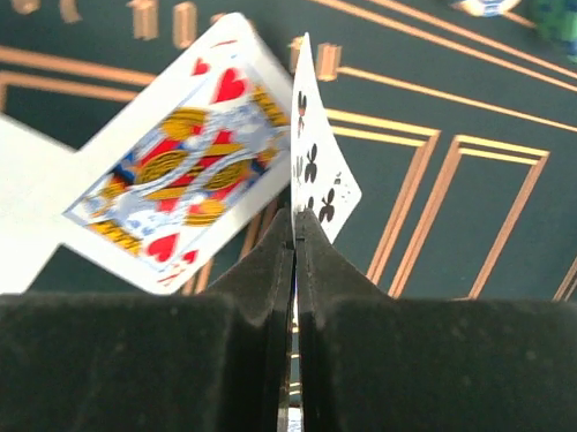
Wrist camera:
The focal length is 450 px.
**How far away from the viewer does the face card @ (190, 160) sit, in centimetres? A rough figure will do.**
15 cm

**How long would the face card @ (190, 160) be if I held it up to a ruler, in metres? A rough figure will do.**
0.09 m

